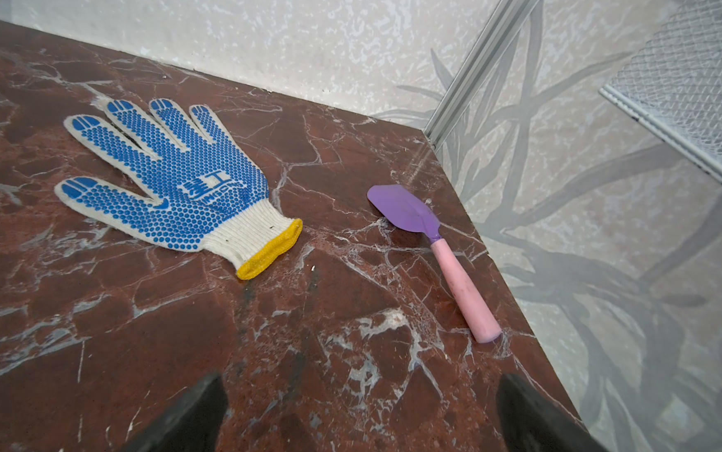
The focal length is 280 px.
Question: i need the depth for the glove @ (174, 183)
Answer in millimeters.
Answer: 245 mm

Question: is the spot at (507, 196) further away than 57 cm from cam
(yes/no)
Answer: no

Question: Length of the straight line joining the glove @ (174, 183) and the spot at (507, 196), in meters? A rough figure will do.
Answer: 0.43 m

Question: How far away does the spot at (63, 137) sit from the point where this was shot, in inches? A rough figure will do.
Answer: 9 in

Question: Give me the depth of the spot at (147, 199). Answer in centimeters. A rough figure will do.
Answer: 22 cm

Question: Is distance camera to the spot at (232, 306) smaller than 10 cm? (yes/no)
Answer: no

